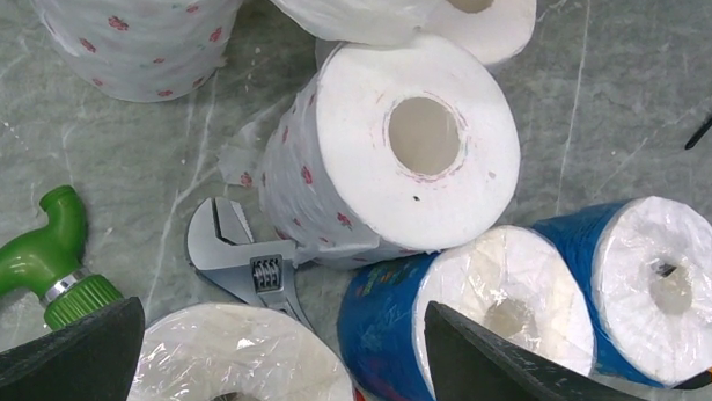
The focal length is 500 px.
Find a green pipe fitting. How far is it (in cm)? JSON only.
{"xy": [35, 263], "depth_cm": 25.8}
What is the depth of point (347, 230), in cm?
24.3
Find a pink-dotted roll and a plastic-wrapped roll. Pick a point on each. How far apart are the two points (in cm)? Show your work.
Pink-dotted roll: at (138, 26), depth ≈ 23.0 cm
Plastic-wrapped roll: at (641, 249), depth ≈ 28.6 cm
Gap across the image ≈ 29.1 cm
Depth gap = 28.6 - 23.0 = 5.6 cm
Straight-line distance = sqrt(gap across the image^2 + depth gap^2) = sqrt(29.1^2 + 5.6^2) = 29.6 cm
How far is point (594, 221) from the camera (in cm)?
30.0
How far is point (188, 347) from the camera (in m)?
0.203
